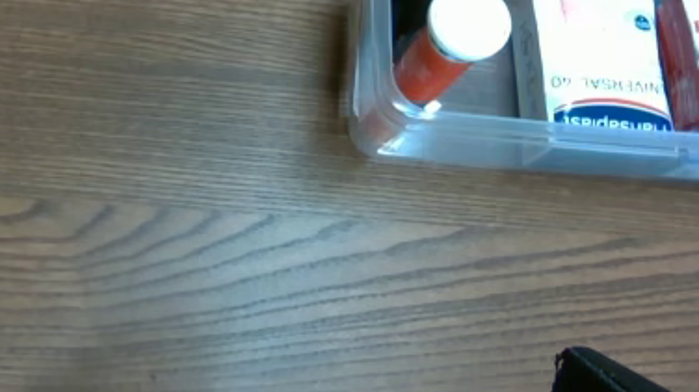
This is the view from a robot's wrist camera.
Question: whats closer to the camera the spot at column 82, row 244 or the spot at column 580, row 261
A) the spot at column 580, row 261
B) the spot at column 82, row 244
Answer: B)

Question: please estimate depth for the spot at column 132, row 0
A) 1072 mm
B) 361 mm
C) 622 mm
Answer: B)

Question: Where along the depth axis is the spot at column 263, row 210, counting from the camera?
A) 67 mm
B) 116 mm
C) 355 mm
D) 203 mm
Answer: C)

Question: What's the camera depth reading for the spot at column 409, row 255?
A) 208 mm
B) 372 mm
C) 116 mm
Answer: B)

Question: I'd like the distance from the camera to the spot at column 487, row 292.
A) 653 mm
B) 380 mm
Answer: B)

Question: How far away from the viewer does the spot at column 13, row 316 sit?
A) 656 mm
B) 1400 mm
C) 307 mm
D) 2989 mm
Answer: C)

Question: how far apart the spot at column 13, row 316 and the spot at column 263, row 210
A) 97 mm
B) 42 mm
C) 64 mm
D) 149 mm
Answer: D)

